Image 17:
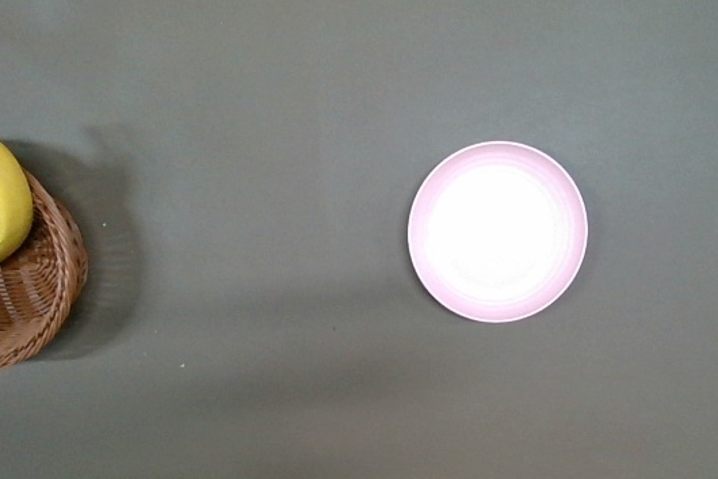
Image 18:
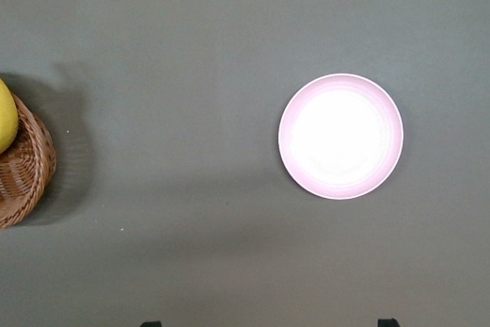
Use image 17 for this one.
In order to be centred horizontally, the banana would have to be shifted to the right.
